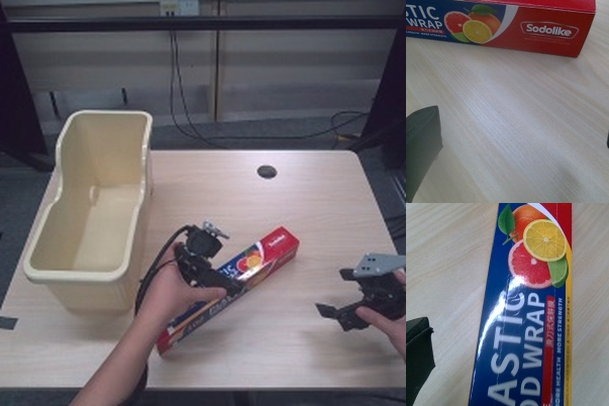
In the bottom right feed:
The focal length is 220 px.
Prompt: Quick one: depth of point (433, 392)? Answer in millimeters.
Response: Somewhere near 145 mm.

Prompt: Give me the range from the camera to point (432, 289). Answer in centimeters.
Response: It's 17.0 cm away.

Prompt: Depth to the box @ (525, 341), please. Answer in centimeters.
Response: Its depth is about 11.3 cm.

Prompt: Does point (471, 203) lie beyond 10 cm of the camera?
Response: yes

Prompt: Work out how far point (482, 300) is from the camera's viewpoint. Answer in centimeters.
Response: It's about 17.3 cm away.

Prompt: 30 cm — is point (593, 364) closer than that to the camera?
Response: yes

